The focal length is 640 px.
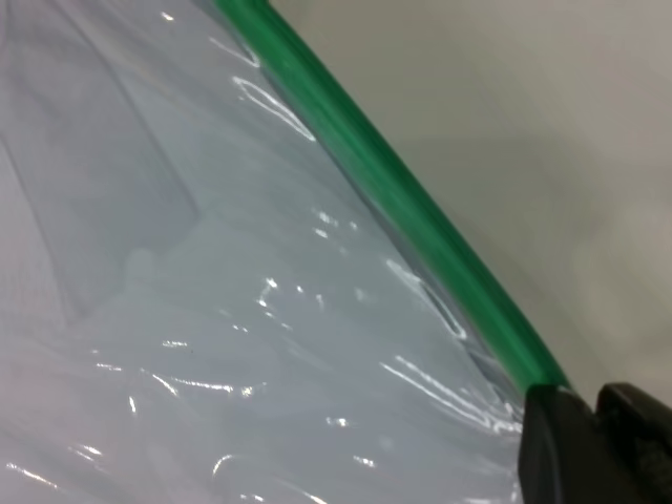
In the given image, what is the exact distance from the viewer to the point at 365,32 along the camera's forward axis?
211mm

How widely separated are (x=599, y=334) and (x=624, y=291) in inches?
0.51

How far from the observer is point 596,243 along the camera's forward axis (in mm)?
170

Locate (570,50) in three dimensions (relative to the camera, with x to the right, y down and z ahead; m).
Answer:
(0.069, -0.060, 0.186)

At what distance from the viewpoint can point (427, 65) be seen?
0.20m

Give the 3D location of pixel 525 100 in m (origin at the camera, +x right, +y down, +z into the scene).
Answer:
(0.057, -0.046, 0.186)

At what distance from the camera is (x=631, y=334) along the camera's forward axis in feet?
0.54

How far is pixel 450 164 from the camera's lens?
18.7 cm

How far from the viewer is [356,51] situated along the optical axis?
209 mm

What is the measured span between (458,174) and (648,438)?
95 mm

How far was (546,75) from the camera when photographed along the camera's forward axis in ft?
0.61

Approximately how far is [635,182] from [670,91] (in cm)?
2.8

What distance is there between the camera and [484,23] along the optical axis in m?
0.20

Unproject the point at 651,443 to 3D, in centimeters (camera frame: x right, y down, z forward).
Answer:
(5.5, 3.2, 11.1)

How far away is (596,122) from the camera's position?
178mm

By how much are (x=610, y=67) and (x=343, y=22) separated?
0.279 ft

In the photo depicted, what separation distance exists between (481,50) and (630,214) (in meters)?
0.07

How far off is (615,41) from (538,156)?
0.04m
